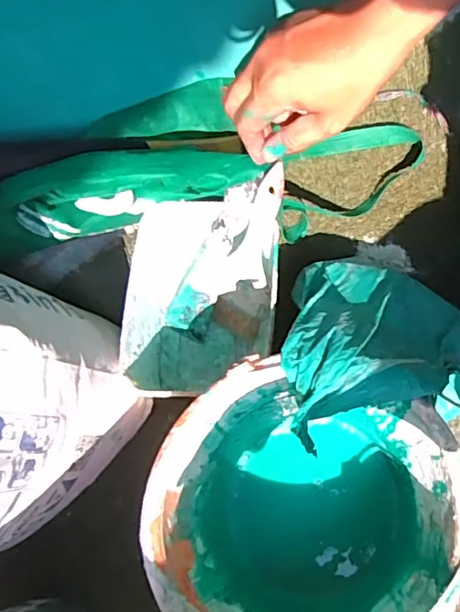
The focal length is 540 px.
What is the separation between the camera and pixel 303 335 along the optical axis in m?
0.447

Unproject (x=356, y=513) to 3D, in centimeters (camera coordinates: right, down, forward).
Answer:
(12.6, 20.1, 50.5)

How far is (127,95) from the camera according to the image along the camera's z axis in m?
0.563

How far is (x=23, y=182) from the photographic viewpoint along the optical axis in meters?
0.487

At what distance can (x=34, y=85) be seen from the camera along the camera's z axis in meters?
0.511

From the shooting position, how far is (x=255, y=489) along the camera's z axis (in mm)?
534

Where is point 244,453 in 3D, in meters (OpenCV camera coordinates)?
(0.021, 0.148, 0.547)

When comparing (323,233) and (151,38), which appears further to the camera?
(323,233)

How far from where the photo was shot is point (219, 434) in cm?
48.3

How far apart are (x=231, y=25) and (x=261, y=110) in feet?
0.799

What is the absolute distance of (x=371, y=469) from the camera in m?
0.525

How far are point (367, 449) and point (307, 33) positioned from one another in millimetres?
379

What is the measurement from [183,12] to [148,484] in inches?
17.05

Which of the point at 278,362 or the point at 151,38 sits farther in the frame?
the point at 151,38

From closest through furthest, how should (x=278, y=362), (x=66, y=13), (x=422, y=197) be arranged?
(x=278, y=362) < (x=66, y=13) < (x=422, y=197)

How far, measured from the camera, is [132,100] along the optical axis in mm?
570

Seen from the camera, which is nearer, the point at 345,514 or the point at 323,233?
the point at 345,514

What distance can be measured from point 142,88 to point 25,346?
0.949 feet

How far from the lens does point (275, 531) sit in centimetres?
50.9

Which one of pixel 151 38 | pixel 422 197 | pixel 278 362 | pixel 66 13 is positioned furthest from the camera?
pixel 422 197

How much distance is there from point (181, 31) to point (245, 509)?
471 mm

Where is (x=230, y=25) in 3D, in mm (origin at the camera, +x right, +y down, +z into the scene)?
(8, -288, 561)

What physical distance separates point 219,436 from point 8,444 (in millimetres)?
159
